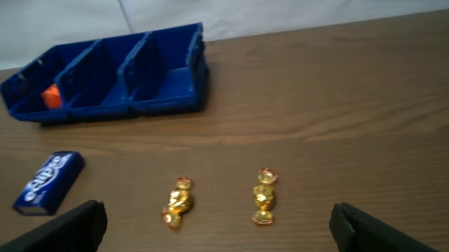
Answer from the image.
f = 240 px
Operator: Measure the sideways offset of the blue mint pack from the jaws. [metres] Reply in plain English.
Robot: Best guess: 0.194 metres to the left.
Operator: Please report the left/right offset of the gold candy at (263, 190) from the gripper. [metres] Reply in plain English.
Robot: Best guess: 0.039 metres to the right.
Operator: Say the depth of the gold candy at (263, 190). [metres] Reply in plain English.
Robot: I'd say 0.235 metres.
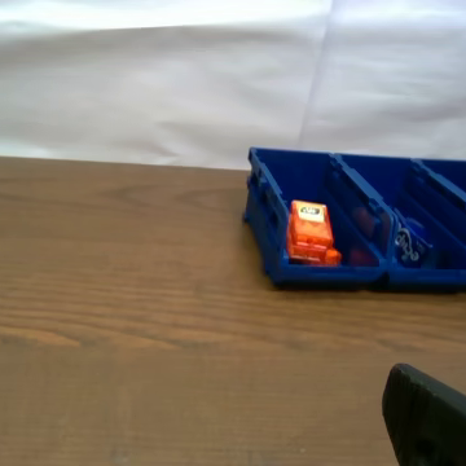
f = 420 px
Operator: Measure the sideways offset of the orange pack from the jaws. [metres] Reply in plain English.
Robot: Best guess: 0.112 metres to the right.
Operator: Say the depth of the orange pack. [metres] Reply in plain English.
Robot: I'd say 0.401 metres.
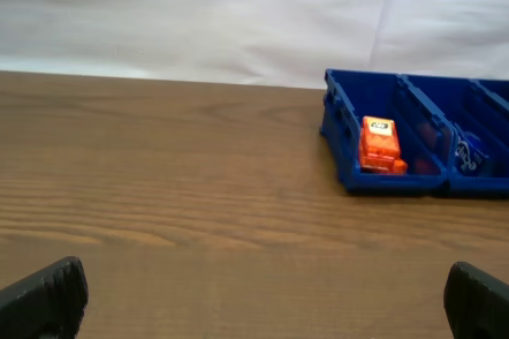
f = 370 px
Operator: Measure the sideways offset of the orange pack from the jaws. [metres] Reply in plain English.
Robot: Best guess: 0.112 metres to the right.
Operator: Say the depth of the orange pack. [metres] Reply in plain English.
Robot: I'd say 0.401 metres.
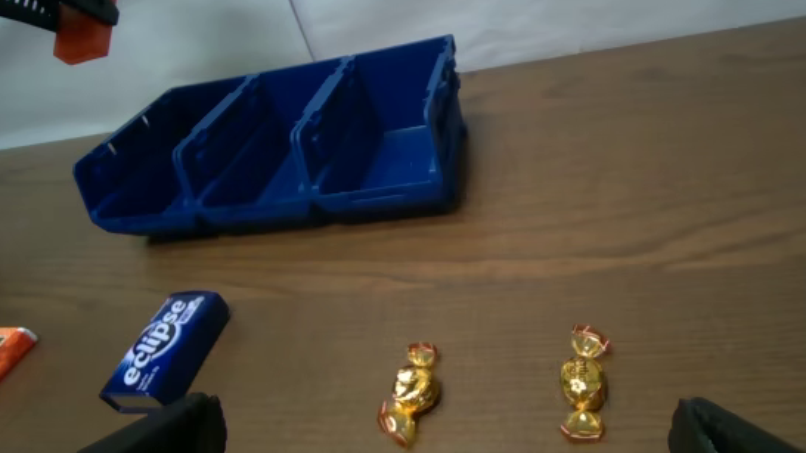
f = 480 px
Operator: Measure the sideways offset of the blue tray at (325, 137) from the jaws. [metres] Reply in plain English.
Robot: Best guess: 0.103 metres to the left.
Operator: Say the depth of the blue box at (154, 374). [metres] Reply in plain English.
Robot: I'd say 0.273 metres.
